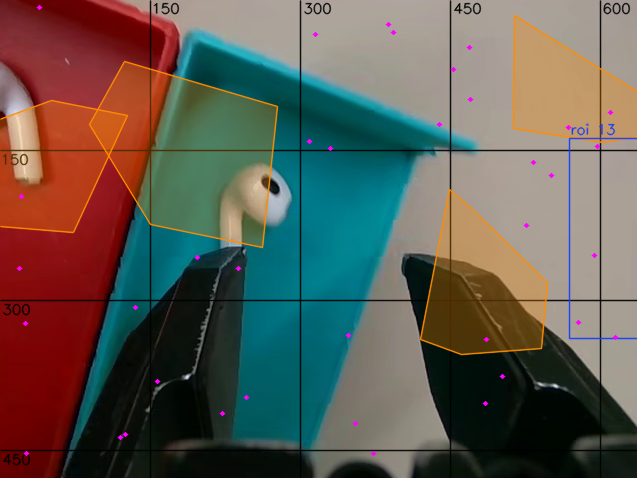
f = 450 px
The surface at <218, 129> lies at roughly 12.0 centimeters from the camera.
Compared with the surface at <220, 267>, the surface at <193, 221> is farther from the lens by 4.1 centimeters.
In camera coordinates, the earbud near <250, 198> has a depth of 12.0 centimeters.
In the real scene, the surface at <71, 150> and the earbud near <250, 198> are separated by 4.8 centimeters, point to point.
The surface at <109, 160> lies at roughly 11.8 centimeters from the camera.
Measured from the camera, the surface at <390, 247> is 14.1 centimeters away.
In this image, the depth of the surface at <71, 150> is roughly 11.5 centimeters.
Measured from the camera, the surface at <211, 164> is 12.2 centimeters away.
